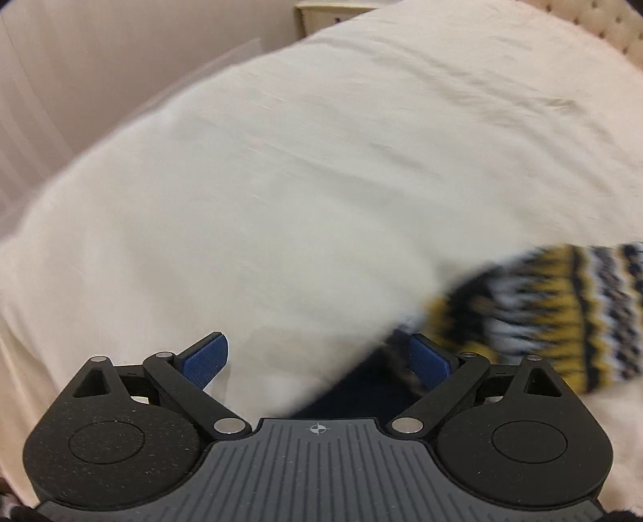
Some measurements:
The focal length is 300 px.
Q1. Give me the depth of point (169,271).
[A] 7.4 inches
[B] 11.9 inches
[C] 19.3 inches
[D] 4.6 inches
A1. [A]

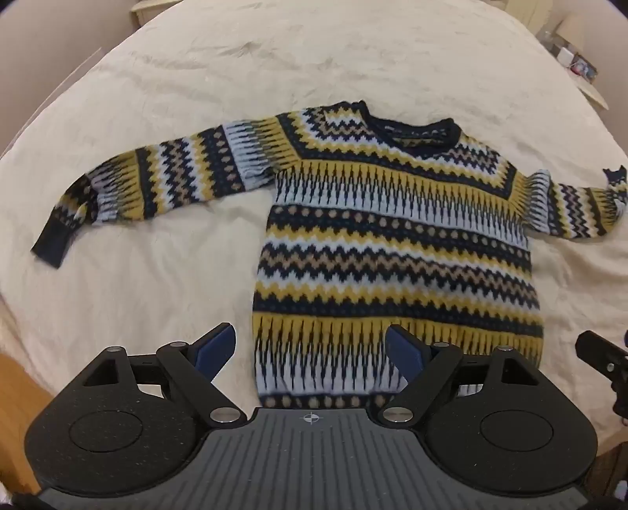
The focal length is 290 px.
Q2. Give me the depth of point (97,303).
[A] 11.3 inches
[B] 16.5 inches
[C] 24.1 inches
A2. [A]

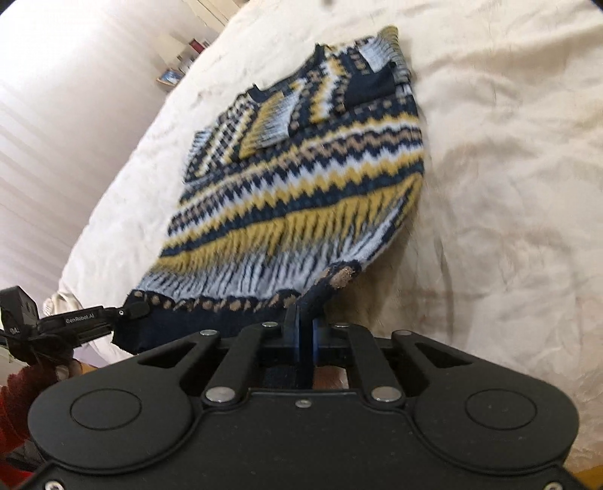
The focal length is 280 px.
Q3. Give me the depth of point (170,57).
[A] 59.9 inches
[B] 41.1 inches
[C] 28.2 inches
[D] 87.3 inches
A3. [A]

